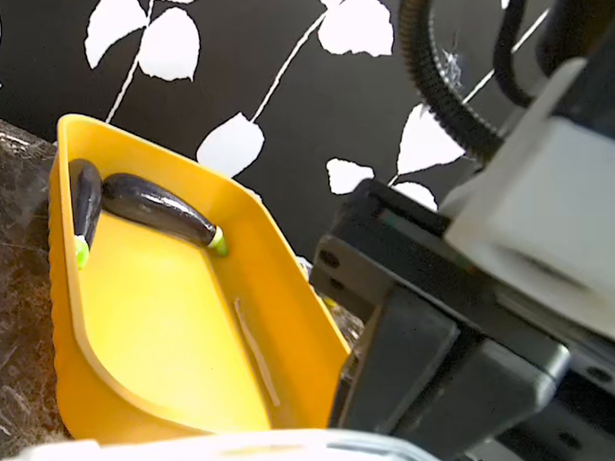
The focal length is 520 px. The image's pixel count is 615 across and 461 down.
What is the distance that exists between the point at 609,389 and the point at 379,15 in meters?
0.62

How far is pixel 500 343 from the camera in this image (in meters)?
0.15

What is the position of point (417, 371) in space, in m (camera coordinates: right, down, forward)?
(0.026, 0.035, 0.152)

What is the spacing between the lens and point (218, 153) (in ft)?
2.42

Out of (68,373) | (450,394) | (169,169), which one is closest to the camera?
(450,394)

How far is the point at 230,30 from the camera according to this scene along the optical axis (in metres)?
0.67

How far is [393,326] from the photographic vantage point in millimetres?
155

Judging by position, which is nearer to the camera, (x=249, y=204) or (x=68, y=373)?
(x=68, y=373)

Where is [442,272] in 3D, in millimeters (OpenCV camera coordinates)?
(33, 12, 163)

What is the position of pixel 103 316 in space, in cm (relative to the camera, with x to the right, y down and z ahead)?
(-16.3, 6.4, 40.1)

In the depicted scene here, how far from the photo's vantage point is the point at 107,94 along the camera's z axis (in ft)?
2.15

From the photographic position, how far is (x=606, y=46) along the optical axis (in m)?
0.10

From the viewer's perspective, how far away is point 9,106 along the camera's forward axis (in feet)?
2.03

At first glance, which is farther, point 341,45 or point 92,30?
point 341,45

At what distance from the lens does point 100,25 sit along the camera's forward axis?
0.62 metres

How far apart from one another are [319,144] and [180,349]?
1.336 ft

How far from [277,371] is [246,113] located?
0.36 m

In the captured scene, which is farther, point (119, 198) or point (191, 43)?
point (191, 43)

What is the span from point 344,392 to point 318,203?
2.144 feet

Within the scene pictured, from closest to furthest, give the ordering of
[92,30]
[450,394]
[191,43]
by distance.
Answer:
1. [450,394]
2. [92,30]
3. [191,43]

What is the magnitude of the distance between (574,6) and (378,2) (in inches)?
22.42

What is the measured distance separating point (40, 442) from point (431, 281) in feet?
0.79

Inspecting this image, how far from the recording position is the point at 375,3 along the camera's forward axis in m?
0.71
